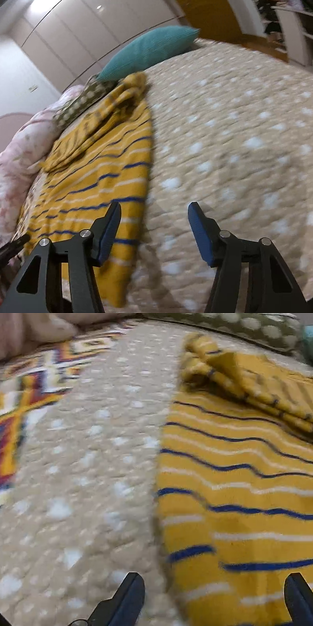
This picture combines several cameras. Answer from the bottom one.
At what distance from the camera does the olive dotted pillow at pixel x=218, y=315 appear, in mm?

~498 millimetres

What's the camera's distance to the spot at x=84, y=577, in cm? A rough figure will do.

~11 centimetres

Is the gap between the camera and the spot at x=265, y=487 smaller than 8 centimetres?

No

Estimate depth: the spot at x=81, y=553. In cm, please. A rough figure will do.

~13 centimetres

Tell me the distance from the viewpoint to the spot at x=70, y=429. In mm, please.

~210 millimetres

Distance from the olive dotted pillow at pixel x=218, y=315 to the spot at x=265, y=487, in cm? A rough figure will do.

~52 centimetres

